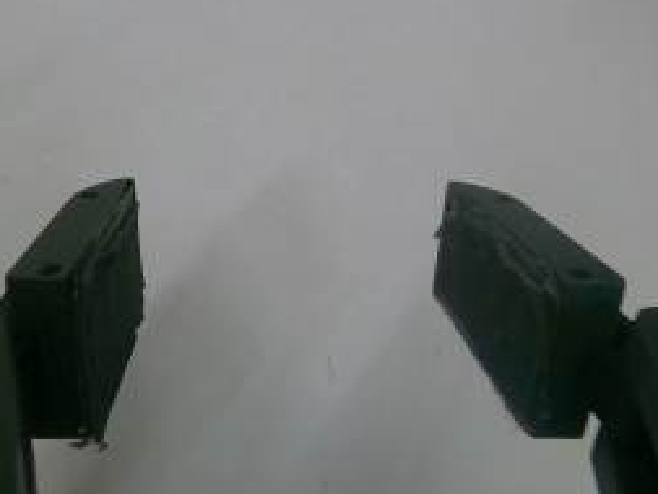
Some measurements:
* **distance from camera to the spot at pixel <409, 375>:** 15 cm
* **camera distance difference the spot at pixel <282, 128> vs the spot at pixel <479, 209>:** 7 cm
* **nearest to cam (the spot at pixel <61, 295>|the spot at pixel <50, 461>):** the spot at pixel <61, 295>
* **the spot at pixel <165, 94>–the spot at pixel <61, 295> distance:** 10 cm
* **the spot at pixel <165, 94> depth estimate:** 15 cm
* **depth at the spot at pixel <300, 19>:** 18 cm
